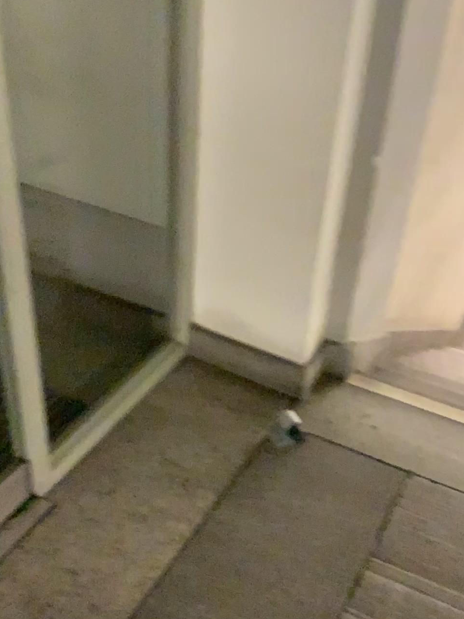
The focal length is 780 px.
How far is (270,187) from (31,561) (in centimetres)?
102

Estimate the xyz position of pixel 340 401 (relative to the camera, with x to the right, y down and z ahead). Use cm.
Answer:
(29, 25, 210)

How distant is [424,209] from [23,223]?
4.50 feet

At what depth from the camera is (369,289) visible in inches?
82.7

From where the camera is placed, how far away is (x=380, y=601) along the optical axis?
157 cm

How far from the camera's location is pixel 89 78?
219 centimetres

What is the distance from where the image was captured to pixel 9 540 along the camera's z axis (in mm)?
1643

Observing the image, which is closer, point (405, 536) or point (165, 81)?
point (405, 536)

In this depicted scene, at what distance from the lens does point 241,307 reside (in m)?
2.12

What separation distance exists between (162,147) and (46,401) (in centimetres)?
77

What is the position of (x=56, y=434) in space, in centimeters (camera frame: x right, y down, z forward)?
(-42, 30, 186)

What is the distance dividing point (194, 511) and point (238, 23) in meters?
1.09

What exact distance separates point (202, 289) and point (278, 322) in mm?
238

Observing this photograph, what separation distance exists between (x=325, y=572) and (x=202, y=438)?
0.49 meters

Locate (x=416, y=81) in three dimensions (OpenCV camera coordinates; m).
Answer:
(0.44, -0.54, 1.89)

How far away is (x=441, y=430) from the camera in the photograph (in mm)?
2038

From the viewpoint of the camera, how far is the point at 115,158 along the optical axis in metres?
2.27

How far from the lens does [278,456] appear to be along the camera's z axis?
1928 millimetres

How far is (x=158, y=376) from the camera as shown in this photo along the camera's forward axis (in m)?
2.15

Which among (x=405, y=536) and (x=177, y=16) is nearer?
(x=405, y=536)
